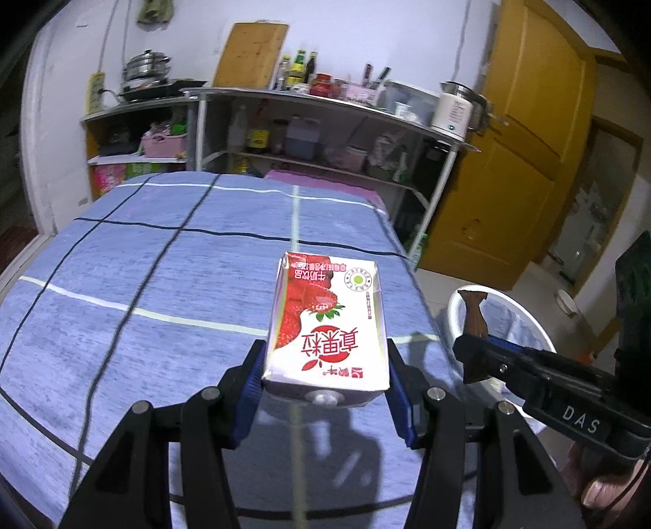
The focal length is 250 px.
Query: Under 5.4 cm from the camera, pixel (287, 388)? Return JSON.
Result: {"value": false}
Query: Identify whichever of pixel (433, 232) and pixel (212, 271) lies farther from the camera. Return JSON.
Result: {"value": "pixel (433, 232)"}
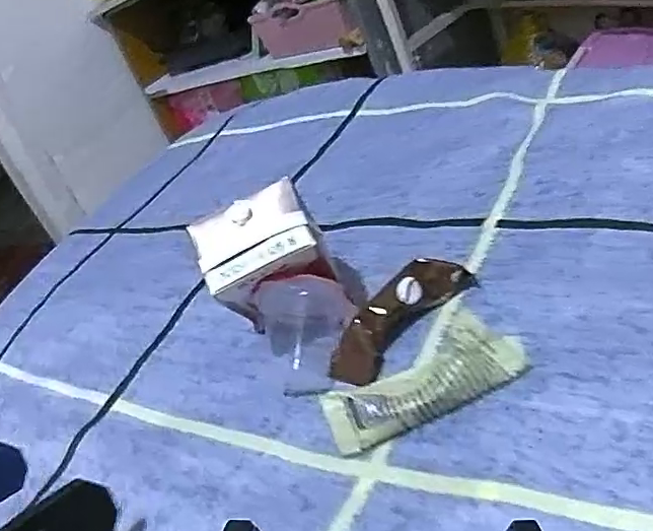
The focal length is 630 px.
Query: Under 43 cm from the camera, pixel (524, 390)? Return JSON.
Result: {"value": true}
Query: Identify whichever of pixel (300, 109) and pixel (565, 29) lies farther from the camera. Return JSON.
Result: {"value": "pixel (565, 29)"}
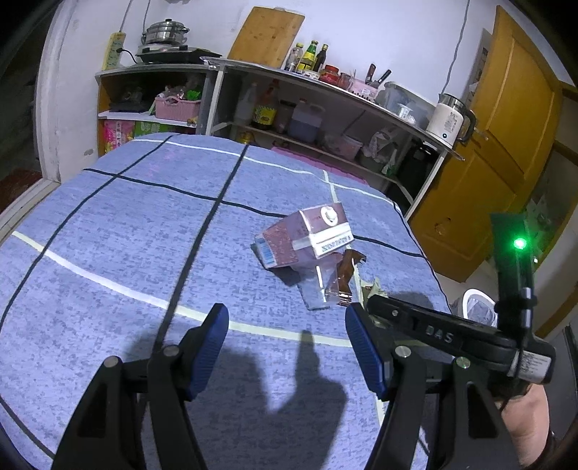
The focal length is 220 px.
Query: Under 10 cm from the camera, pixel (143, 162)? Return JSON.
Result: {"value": false}
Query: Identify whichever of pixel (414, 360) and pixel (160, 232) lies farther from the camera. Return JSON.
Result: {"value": "pixel (160, 232)"}
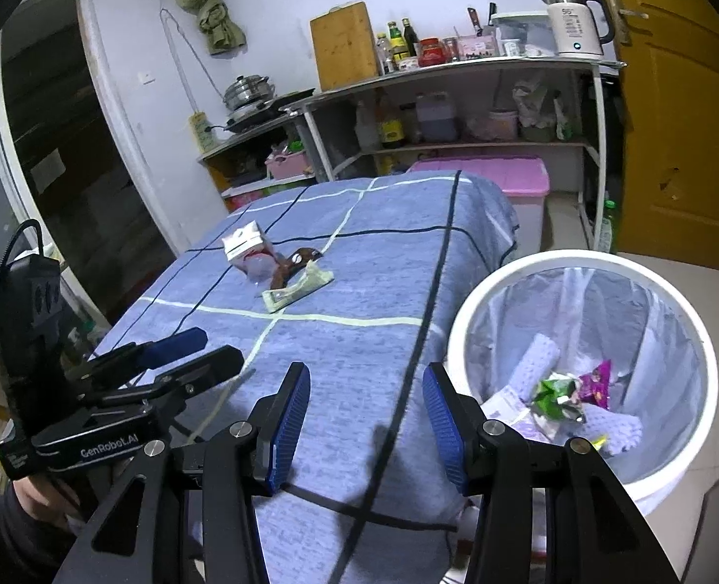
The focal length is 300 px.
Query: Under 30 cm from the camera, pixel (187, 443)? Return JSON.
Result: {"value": true}
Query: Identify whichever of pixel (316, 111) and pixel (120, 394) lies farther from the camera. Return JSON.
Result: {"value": "pixel (316, 111)"}
